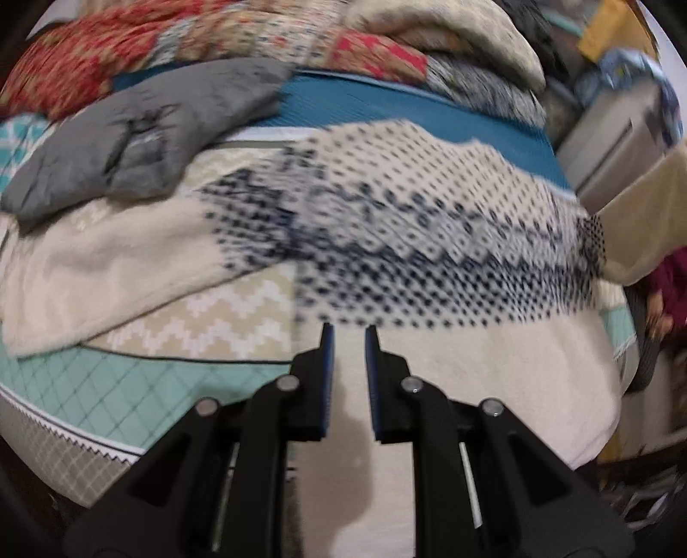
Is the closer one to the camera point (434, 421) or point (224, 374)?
point (434, 421)

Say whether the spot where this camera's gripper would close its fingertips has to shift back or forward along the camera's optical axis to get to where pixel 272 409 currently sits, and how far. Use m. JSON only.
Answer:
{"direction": "back", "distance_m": 0.065}

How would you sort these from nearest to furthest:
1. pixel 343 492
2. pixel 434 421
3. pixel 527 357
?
pixel 434 421
pixel 343 492
pixel 527 357

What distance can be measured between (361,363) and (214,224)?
0.170 m

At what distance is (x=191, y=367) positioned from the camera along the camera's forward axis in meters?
0.154

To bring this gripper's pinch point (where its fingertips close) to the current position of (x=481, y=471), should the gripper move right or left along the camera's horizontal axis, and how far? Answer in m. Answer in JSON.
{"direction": "right", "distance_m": 0.039}

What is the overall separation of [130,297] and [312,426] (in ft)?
0.659

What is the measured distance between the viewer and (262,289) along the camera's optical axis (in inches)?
7.81

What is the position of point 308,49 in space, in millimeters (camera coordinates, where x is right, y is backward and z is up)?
(-82, -421, 497)

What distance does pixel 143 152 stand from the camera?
0.213m

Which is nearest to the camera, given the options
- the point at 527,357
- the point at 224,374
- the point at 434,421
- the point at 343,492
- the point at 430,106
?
the point at 434,421

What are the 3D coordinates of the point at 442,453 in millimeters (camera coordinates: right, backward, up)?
(23, -51, -44)

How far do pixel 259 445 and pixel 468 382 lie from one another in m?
0.177

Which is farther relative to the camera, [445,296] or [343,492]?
[445,296]

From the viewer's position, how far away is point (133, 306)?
0.539 feet

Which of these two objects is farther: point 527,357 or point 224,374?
point 527,357

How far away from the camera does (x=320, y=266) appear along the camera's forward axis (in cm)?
21.0

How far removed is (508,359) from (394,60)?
2.090 feet

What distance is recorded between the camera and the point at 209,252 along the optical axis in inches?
8.09

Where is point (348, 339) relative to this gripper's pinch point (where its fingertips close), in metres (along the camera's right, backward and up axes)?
(0.002, -0.054, -0.011)

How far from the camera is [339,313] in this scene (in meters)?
0.195

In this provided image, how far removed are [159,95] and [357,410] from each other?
0.445 meters

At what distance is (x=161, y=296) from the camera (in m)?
0.175

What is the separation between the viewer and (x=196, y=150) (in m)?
0.272

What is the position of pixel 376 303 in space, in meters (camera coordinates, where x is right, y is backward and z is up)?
(0.023, -0.203, -0.022)

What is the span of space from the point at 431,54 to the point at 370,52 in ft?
0.674

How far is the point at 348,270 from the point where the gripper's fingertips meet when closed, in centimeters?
8.9
